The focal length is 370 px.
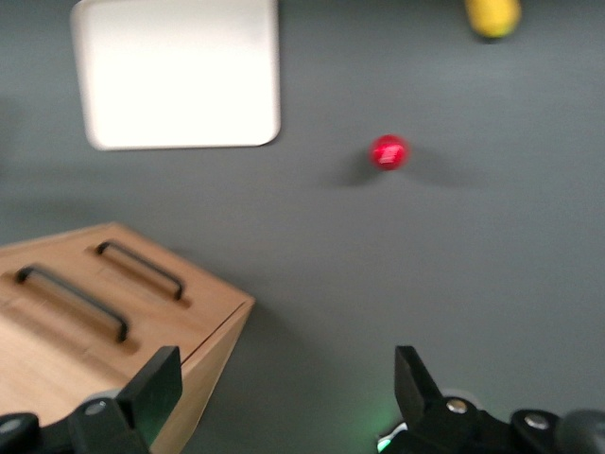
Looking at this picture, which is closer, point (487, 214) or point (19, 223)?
point (487, 214)

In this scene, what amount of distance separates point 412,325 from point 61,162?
0.721 metres

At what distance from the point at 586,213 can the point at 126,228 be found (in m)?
0.792

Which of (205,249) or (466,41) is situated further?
(205,249)

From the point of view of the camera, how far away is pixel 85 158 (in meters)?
0.679

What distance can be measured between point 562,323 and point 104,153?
0.862 meters

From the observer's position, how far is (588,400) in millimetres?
627

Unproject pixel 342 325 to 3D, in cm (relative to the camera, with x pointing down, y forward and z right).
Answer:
(17.9, 66.2, 6.5)

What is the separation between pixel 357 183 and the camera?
0.610 metres

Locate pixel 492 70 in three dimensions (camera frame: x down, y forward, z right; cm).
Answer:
(-23.9, 54.8, 28.1)

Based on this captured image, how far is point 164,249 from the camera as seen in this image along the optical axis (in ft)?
2.233

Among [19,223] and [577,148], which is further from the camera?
[19,223]

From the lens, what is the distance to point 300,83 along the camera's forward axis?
59.7cm

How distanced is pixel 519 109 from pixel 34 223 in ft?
2.958

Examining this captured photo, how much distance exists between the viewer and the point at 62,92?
66.2 centimetres

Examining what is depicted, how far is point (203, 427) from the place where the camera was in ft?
2.447

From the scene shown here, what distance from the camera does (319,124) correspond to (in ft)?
1.976

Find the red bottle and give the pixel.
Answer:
(389, 152)
